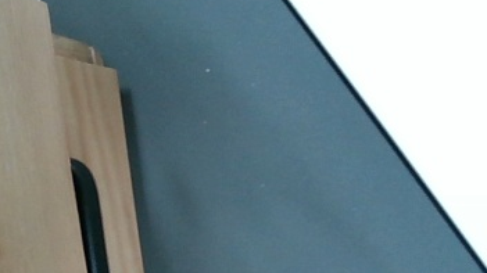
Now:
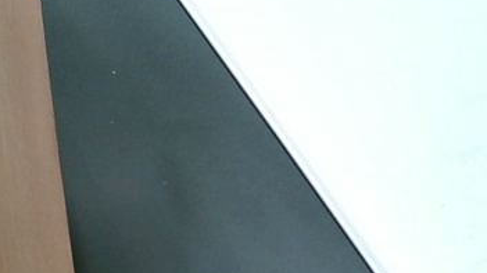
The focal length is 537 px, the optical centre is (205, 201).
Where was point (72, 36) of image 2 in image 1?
[163, 34]
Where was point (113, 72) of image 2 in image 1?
[206, 71]
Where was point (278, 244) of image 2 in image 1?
[385, 250]
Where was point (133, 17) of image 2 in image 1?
[230, 13]
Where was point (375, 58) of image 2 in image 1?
out of view
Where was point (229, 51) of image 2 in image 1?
[336, 48]
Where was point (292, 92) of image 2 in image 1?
[404, 90]
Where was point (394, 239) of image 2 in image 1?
out of view
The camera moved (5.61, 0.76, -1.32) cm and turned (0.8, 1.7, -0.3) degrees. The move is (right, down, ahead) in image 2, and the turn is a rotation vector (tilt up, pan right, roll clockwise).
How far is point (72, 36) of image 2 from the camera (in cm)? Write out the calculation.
Match in image 1: (163, 34)
Lens distortion: small
Corrected for the turn = (163, 34) rotated by (-0.8, -1.7, 0.3) degrees = (148, 41)
Disparity in x = 148 - 72 = 76 px
Pixels from centre = 148 - 205 = -57 px
Depth = (focal length · move right - pixels from centre · move ahead) / disparity = (537 · 5.61 - (-57) · (-1.32)) / 76 = (3012.57 - 75.24) / 76 = 2937.33 / 76 = 38.6 cm
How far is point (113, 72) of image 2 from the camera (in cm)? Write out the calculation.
Match in image 1: (206, 71)
Lens distortion: small
Corrected for the turn = (206, 71) rotated by (-0.8, -1.7, 0.3) degrees = (191, 79)
Disparity in x = 191 - 113 = 78 px
Pixels from centre = 191 - 205 = -14 px
Depth = (focal length · move right - pixels from centre · move ahead) / disparity = (537 · 5.61 - (-14) · (-1.32)) / 78 = (3012.57 - 18.48) / 78 = 2994.09 / 78 = 38.4 cm
